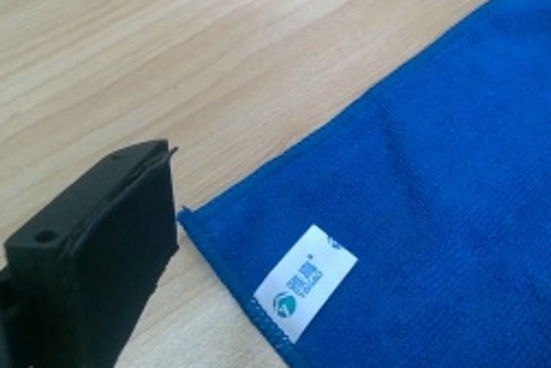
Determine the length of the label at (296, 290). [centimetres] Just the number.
3.3
